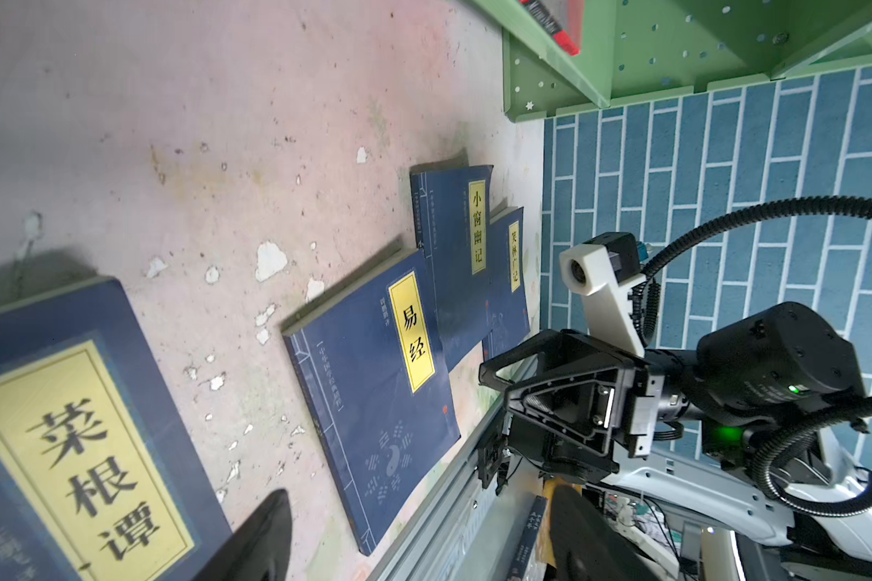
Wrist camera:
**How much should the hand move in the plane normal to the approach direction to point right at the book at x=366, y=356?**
Left 3.4 cm, down 6.2 cm.

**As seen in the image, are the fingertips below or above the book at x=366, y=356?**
Below.

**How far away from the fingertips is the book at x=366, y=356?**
16.3 cm.

